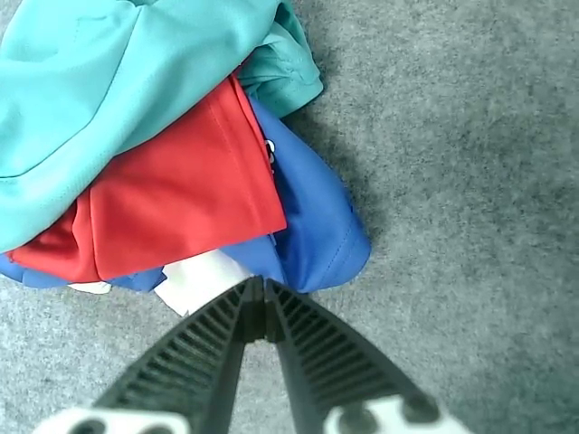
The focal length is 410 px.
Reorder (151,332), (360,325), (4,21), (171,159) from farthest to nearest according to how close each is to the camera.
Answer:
1. (4,21)
2. (151,332)
3. (360,325)
4. (171,159)

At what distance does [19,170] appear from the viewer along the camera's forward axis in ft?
0.64

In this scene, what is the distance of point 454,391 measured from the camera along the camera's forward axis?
0.830 ft

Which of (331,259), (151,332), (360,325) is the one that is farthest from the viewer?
(151,332)

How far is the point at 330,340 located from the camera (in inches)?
3.76

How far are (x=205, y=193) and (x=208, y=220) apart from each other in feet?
0.05

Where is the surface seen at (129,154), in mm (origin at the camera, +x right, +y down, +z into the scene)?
(-81, -32, 208)

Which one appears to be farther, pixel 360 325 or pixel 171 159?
pixel 360 325

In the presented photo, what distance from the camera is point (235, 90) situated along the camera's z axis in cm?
23.4

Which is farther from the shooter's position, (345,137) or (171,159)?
(345,137)

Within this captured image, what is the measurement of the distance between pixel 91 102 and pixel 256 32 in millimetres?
90

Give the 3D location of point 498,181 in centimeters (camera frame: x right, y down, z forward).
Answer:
(13.0, -2.3, 25.4)

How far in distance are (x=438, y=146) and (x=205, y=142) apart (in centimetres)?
14.7

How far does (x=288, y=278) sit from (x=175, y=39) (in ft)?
0.46

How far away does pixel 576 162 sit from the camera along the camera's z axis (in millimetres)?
245

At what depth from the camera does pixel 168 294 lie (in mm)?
277

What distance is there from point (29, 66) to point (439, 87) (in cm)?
23.1

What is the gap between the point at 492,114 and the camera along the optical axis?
25.6 cm

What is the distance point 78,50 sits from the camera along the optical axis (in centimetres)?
20.3

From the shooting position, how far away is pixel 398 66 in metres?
0.27

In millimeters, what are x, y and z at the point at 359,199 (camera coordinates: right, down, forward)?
(47, -12, 272)

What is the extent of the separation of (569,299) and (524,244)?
4.1cm

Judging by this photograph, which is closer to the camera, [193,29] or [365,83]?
[193,29]
